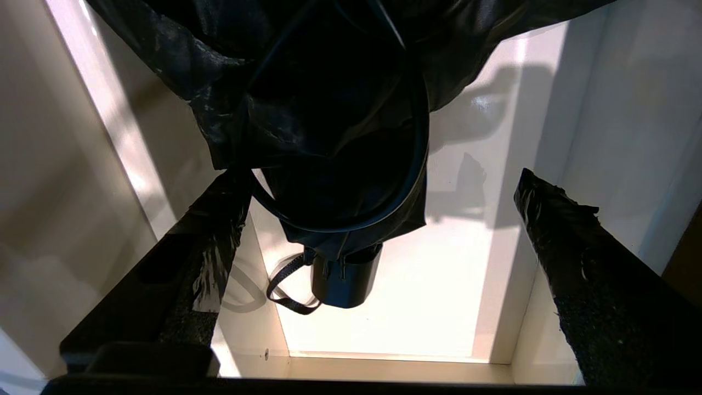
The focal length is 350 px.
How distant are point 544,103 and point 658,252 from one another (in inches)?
3.06

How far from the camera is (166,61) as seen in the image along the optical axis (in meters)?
0.099

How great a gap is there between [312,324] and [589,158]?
0.687ft

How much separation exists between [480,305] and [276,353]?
0.493ft

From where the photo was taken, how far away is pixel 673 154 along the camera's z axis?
113 mm

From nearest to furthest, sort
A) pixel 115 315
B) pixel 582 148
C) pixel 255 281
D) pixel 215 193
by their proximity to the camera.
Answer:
pixel 115 315, pixel 215 193, pixel 582 148, pixel 255 281

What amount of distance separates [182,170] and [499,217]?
6.53 inches

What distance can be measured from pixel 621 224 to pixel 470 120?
0.251 feet

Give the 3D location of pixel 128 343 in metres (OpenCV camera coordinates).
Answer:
(-0.039, 0.026, 0.062)

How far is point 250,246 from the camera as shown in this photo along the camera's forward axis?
0.217 m

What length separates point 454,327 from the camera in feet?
0.837

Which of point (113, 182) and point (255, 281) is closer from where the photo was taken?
point (113, 182)

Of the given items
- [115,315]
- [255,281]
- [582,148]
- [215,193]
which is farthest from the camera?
[255,281]

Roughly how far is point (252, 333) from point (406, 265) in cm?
10.5

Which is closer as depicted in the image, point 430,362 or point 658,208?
point 658,208

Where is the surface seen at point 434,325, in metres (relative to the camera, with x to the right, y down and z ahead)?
(0.061, 0.092, 0.256)

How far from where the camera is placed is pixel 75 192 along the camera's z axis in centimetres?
10.9

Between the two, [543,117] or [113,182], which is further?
[543,117]

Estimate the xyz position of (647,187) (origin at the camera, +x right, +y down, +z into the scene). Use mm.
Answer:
(106, -4, 125)

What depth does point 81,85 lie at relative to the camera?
112mm

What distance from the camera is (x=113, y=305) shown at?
0.069 metres

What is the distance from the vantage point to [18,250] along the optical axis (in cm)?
9.3

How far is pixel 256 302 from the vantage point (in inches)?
8.91
